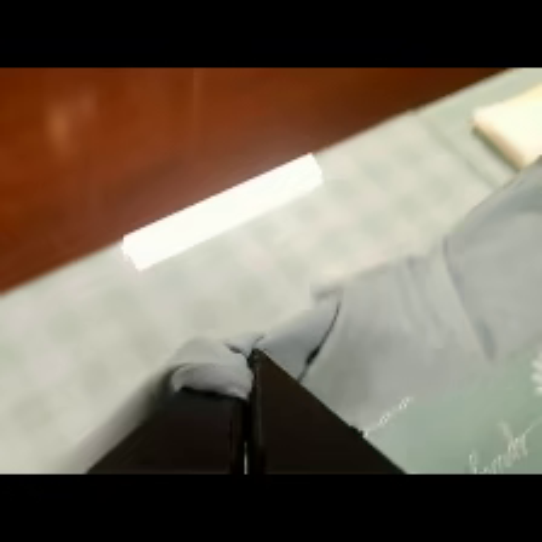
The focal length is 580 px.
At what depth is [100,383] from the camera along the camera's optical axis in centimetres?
68.5

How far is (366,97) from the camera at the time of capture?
104.1cm

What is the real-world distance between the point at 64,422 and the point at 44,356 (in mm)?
85

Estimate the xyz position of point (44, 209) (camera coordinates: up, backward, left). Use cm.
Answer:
(9.9, -80.2, 28.6)

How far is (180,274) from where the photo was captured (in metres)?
0.78

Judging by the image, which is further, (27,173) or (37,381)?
(27,173)

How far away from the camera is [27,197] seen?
2.654 feet

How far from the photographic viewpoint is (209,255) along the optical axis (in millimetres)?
804

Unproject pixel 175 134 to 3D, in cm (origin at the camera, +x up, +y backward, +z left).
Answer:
(23.2, -91.9, 12.2)

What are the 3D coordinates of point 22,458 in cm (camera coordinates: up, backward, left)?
(-19.2, -62.8, 24.8)

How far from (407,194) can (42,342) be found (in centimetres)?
58.7

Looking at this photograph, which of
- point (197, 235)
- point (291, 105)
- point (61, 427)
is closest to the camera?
point (61, 427)

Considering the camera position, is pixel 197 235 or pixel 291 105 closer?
pixel 197 235

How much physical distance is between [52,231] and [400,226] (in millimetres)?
506

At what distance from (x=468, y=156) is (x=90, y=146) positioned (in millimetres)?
625

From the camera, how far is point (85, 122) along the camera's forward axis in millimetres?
903

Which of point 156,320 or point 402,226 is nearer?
point 156,320

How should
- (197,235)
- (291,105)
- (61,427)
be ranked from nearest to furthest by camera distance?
(61,427)
(197,235)
(291,105)

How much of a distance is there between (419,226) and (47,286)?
547 mm

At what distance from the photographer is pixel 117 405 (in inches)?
26.53

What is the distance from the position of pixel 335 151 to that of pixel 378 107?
0.15 metres

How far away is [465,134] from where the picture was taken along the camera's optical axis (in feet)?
3.37

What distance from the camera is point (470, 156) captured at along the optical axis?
3.270ft
